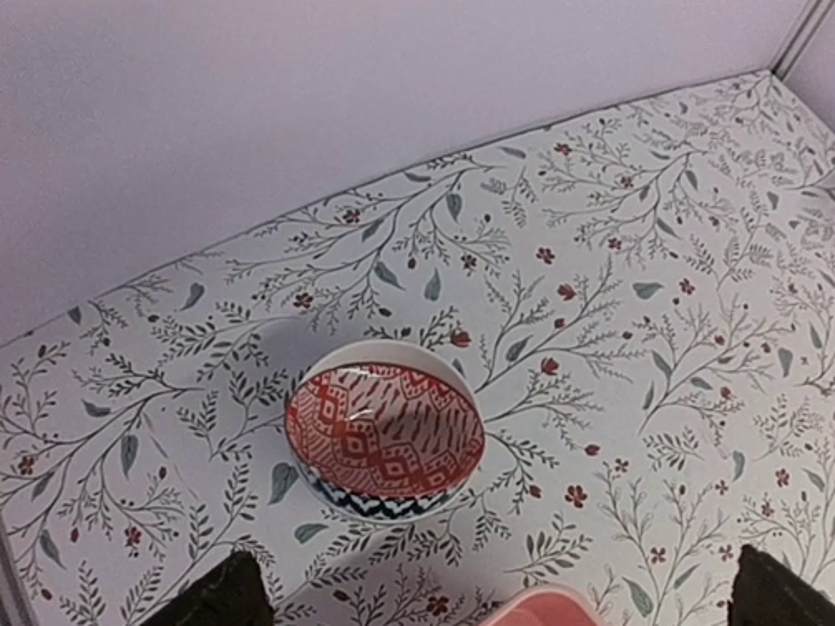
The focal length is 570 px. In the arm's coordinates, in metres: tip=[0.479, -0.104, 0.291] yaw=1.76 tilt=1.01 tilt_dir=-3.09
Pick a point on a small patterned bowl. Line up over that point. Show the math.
Small patterned bowl: at (382, 419)
Where the gripper would land: (406, 606)
Gap right in the image ≈ -0.024 m
Gap up in the image ≈ 0.123 m
Image right, in the arm's axes = (cos(yaw), sin(yaw)) = (cos(1.76), sin(1.76)) = (-0.188, 0.982)
Image up, in the arm's axes = (-sin(yaw), cos(yaw)) = (-0.982, -0.188)
Move = gap right × image right + gap up × image up = -0.024 × (-0.188, 0.982) + 0.123 × (-0.982, -0.188) = (-0.116, -0.047) m
Target = tip + move = (0.479, -0.104) + (-0.116, -0.047) = (0.363, -0.151) m
Length of the move = √((-0.116)² + (-0.047)²) = 0.125 m
Lined up before moving (within 0.02 m)? 0.125 ≥ 0.02, so no
